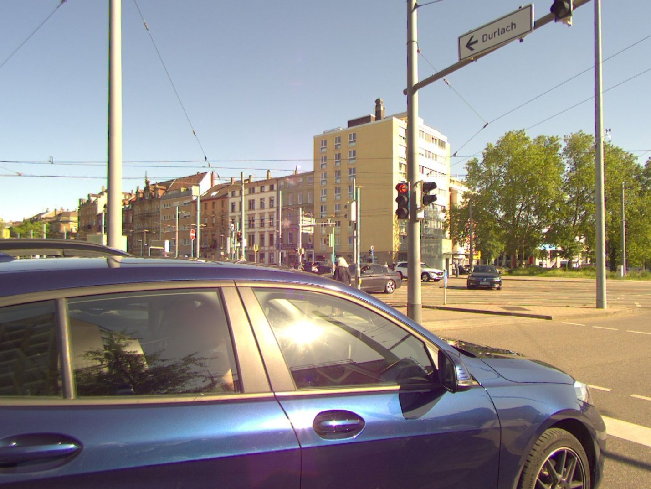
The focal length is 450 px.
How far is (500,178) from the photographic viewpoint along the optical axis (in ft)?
216

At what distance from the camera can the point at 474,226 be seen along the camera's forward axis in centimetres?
6516

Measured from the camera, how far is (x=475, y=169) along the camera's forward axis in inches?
2850

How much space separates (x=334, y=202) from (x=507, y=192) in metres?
26.5

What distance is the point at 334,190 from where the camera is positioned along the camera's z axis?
248ft

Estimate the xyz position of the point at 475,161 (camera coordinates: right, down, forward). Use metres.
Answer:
(23.19, -12.40, 71.60)

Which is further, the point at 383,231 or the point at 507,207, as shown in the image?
the point at 383,231

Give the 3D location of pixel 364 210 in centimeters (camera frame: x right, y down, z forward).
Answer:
(610, -519, 7133)

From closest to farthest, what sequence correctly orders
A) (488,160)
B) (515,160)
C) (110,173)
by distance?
1. (110,173)
2. (515,160)
3. (488,160)

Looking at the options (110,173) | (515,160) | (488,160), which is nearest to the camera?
(110,173)

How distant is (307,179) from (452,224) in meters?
26.7

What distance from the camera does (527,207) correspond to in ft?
223

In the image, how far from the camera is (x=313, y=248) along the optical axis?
77.6m

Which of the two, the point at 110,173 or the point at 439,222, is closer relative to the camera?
the point at 110,173

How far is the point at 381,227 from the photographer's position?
69.4 metres

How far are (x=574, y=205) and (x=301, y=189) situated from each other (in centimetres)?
4200

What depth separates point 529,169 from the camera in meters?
58.7

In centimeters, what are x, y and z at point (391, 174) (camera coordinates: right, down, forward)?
(986, -1017, 6882)

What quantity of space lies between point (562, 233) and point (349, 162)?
1276 inches

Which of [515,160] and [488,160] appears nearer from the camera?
[515,160]

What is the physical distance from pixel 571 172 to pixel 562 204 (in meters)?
4.16

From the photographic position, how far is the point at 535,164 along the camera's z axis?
194 feet

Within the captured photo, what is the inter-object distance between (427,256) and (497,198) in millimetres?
18642
